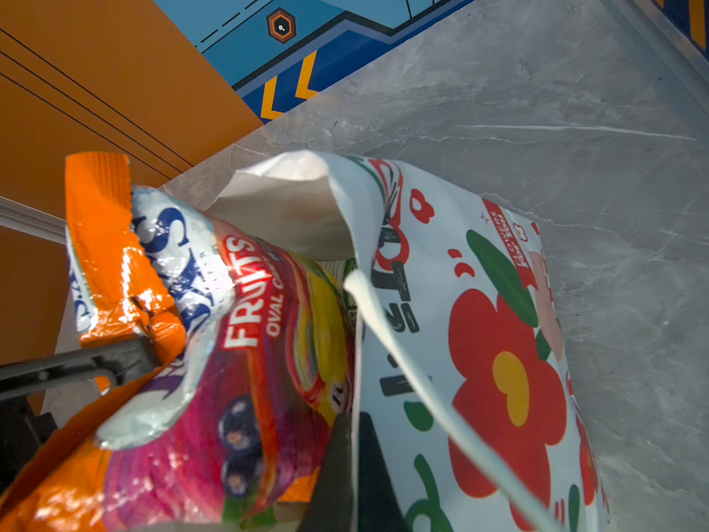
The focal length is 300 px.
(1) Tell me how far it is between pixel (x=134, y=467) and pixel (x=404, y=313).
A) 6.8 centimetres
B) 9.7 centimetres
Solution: B) 9.7 centimetres
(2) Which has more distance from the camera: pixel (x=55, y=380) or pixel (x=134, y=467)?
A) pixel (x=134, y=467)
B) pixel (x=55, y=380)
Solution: B) pixel (x=55, y=380)
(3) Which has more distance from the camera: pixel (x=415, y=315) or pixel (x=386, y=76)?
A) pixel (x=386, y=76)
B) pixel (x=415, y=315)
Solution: A) pixel (x=386, y=76)
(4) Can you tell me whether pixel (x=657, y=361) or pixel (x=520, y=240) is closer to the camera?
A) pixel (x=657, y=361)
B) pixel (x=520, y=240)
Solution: B) pixel (x=520, y=240)
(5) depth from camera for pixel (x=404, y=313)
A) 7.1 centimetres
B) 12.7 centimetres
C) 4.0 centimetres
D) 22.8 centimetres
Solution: B) 12.7 centimetres
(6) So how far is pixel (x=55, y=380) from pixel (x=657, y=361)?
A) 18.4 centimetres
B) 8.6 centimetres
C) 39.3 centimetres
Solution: C) 39.3 centimetres
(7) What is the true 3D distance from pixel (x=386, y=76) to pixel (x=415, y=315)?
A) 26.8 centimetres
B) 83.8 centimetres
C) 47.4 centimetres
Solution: C) 47.4 centimetres
